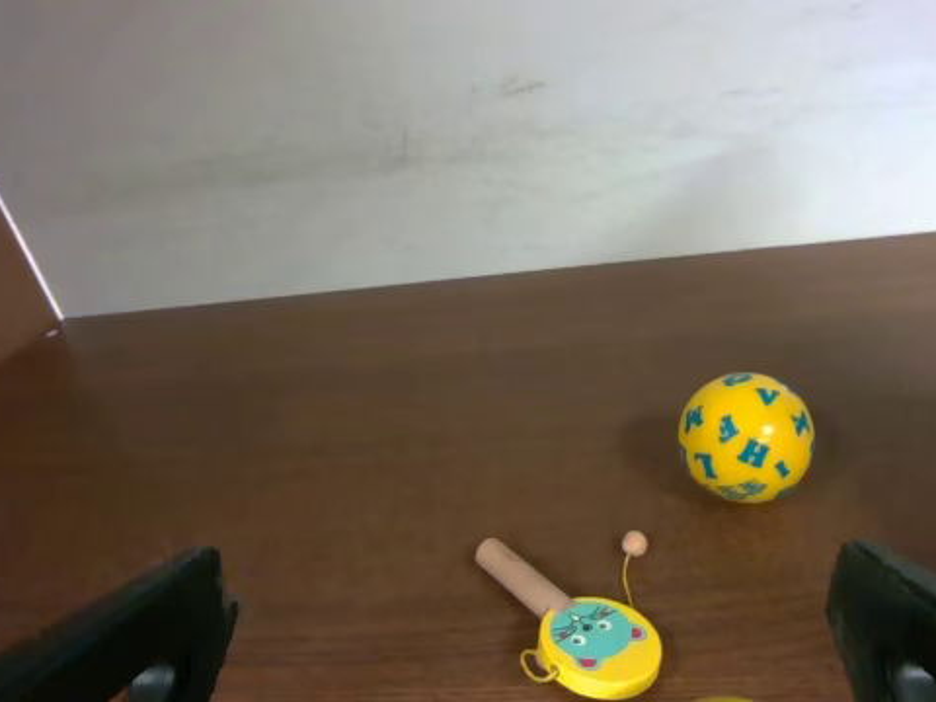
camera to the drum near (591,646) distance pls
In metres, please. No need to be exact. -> 0.25 m.
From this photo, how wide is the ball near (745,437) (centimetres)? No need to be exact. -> 6 cm.
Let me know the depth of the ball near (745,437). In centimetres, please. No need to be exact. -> 30 cm.
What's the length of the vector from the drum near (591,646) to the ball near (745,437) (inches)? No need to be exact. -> 5 in.
